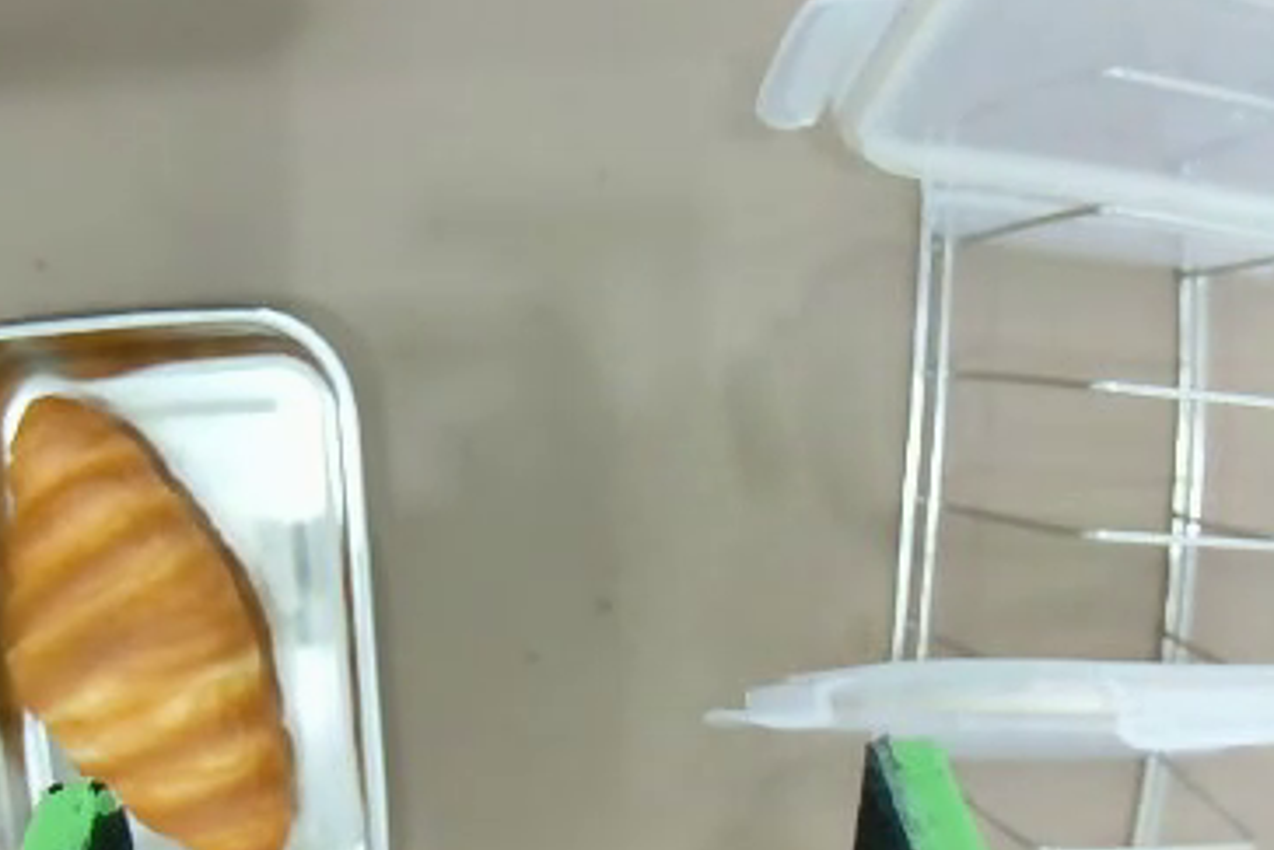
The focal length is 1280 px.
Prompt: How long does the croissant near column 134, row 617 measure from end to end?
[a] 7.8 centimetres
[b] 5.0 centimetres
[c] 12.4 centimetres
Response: [c]

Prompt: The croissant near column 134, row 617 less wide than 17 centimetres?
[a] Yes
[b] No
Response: [a]

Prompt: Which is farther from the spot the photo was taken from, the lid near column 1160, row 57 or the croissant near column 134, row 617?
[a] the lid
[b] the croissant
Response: [b]

